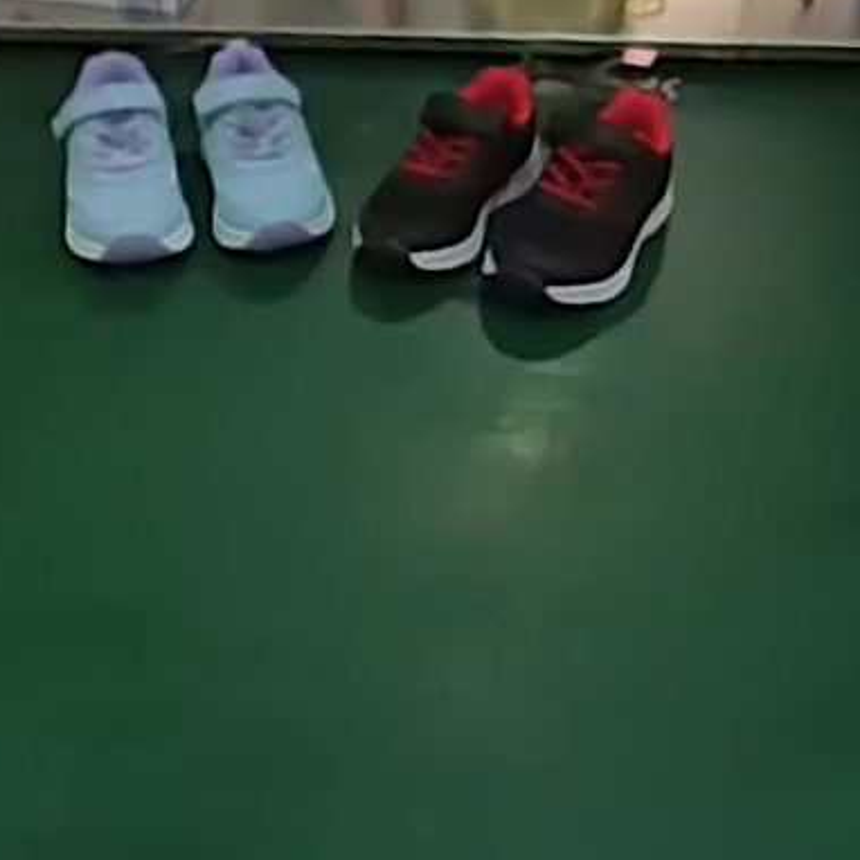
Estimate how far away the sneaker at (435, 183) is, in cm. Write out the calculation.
Edges: (522, 66), (397, 271)
Real size across the view: about 13.7 cm
Size in pixels = sqrt((522 - 397)^2 + (271 - 66)^2) = 240 px
Focal length: about 1420 px
Distance = focal length * real size / size in pixels = 1420 * 13.7 / 240 = 81.1 cm
